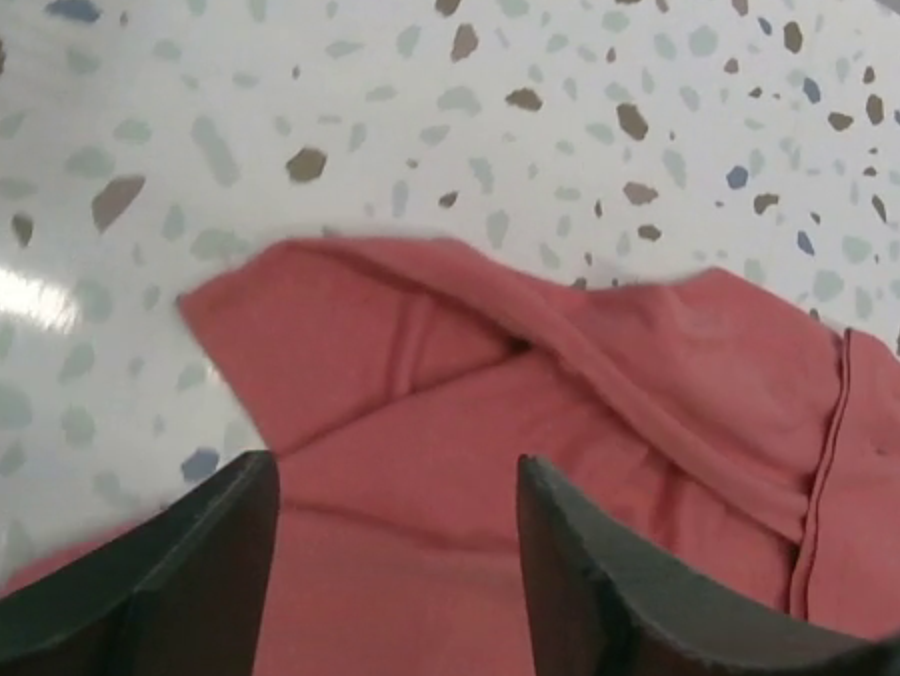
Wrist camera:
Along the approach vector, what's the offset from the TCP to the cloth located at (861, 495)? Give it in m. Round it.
0.14

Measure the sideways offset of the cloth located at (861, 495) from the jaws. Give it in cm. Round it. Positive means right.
+25

